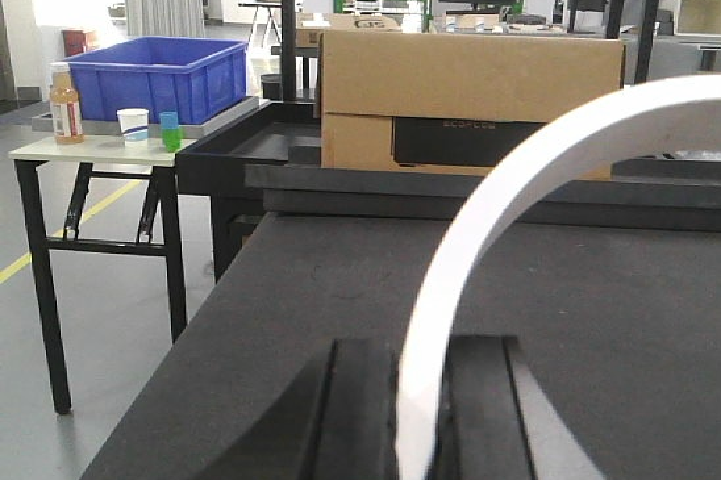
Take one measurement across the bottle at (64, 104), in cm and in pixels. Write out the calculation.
Real size ≈ 20.1 cm
Opposite edges: (58, 61), (70, 142)
Size in pixels = sqrt((70 - 58)^2 + (142 - 61)^2) = 82 px
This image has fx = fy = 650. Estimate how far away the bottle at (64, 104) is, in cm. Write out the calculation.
Distance from the camera = focal length * real size / size in pixels = 650 * 20.1 / 82 = 159.3 cm
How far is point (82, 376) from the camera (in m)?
1.995
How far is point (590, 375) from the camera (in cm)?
65.8
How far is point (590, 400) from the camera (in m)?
0.618
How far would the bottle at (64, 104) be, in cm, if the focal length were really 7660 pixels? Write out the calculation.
Distance from the camera = focal length * real size / size in pixels = 7660 * 20.1 / 82 = 1877.6 cm
